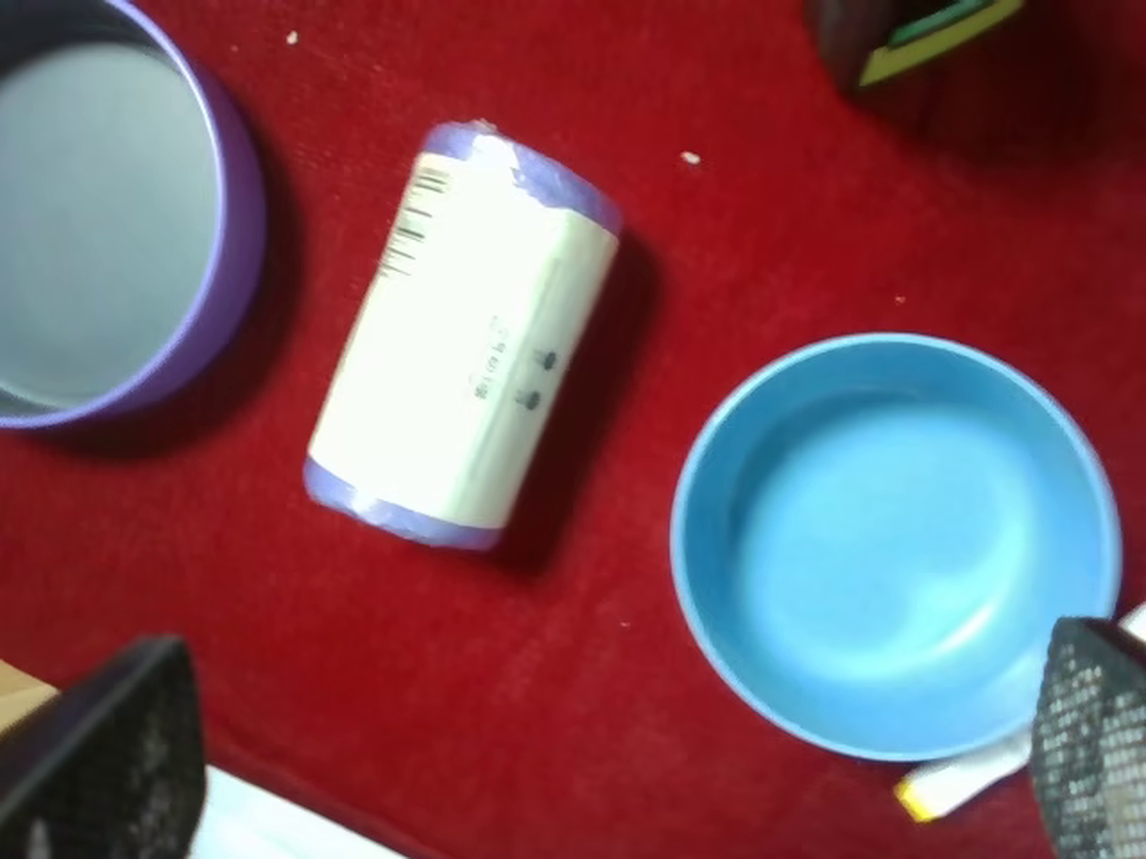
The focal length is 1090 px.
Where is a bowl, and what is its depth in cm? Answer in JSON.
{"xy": [892, 510], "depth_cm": 34.7}
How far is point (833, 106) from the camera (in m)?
0.351
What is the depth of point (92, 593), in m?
0.394
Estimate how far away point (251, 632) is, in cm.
38.5
